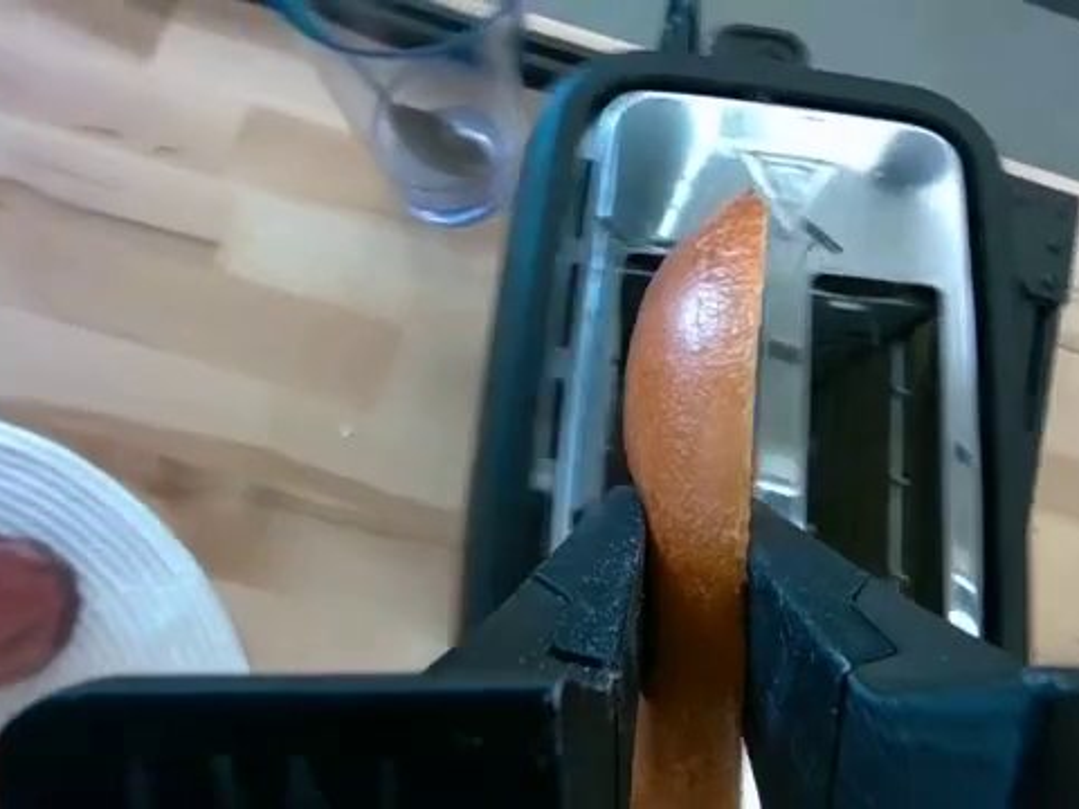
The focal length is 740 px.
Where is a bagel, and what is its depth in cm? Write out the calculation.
Position in the image: (706, 425)
Edge pixels: (641, 497), (751, 503)
Size in pixels = √((751 - 641)² + (503 - 497)²) = 110 px
Real size ≈ 1.4 cm
Distance = focal length × real size / size in pixels = 740 × 1.4 / 110 = 9.4 cm
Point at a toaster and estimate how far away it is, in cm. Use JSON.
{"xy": [560, 293], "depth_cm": 17.1}
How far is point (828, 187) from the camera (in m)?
0.179
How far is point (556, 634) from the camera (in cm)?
6.4
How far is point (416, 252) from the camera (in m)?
0.354
